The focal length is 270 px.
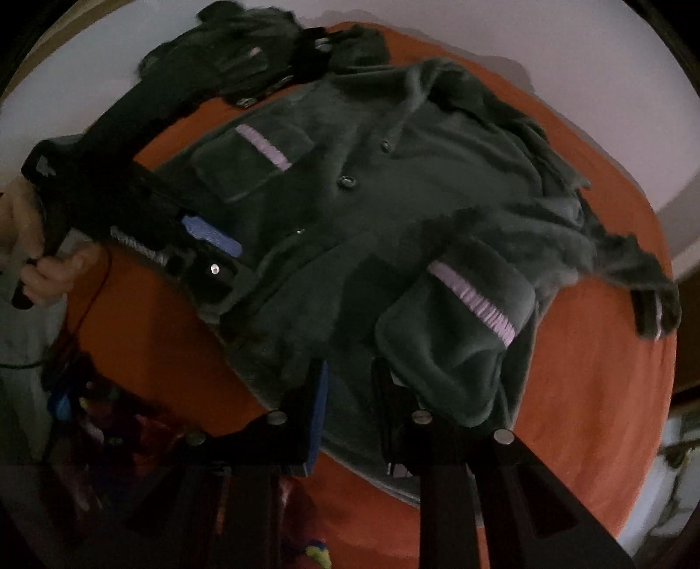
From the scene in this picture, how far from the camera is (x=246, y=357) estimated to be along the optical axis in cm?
20.8

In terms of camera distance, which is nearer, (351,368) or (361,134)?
(351,368)

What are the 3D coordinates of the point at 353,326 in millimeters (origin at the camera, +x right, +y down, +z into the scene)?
(4, 26, 221)

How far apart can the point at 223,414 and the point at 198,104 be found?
9.05 inches

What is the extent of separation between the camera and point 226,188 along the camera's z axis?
26.5 centimetres

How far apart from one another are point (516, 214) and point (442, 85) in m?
0.30

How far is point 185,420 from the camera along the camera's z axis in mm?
196

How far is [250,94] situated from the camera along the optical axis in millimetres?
387

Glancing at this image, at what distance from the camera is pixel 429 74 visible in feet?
1.13

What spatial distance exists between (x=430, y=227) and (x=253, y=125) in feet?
0.92

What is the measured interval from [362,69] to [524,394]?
57.8 centimetres

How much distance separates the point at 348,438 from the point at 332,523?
93 millimetres

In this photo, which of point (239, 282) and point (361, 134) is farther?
point (361, 134)

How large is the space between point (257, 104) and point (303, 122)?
15.6cm

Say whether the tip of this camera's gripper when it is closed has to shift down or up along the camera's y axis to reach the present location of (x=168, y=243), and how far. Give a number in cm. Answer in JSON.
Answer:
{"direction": "up", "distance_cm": 6.1}

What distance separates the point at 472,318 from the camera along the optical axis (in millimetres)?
217

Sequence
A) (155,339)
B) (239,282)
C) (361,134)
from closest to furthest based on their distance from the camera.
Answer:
(239,282), (155,339), (361,134)

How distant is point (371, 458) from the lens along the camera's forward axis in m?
0.19

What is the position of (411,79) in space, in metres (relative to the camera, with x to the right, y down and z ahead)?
(0.108, -0.365, 0.340)

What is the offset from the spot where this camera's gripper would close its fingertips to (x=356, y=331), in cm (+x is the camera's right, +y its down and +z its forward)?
(0.5, -0.6, 9.1)

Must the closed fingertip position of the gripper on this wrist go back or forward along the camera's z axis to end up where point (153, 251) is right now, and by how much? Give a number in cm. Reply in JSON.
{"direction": "back", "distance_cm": 3.0}

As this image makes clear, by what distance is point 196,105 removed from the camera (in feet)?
0.28

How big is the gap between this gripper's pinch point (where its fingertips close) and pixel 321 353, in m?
0.09

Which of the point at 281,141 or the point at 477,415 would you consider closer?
the point at 477,415

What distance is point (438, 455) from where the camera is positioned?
0.06 metres

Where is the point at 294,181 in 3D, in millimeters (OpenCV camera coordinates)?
(-60, -126, 278)

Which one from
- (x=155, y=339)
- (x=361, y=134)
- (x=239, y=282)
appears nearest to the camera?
(x=239, y=282)
